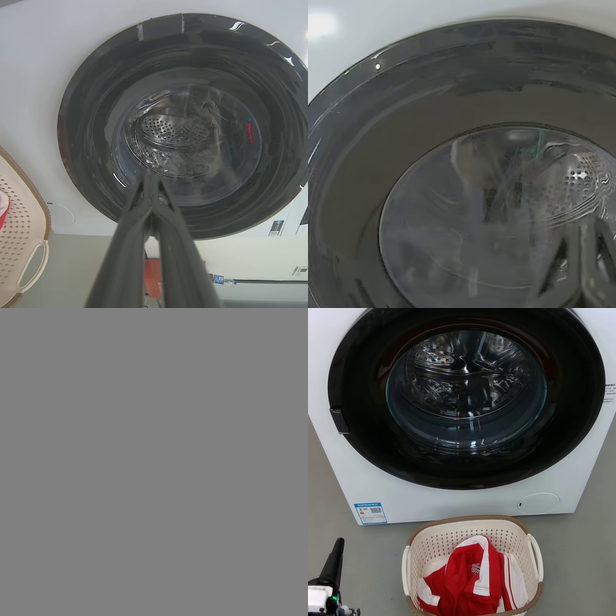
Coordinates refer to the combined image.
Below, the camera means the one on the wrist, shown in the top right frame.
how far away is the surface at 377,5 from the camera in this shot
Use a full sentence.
From the look of it, the surface at 377,5 is 34.4 cm from the camera.
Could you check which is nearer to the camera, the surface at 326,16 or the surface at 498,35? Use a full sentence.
For the surface at 326,16 versus the surface at 498,35, closer to the camera is the surface at 498,35.
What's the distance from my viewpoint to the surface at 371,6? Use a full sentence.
In camera coordinates, the surface at 371,6 has a depth of 34.6 cm.
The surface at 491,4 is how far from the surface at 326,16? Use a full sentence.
A string stretched from the surface at 326,16 to the surface at 491,4 would measure 13.1 cm.
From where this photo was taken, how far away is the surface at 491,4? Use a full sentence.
The camera is separated from the surface at 491,4 by 32.6 cm.
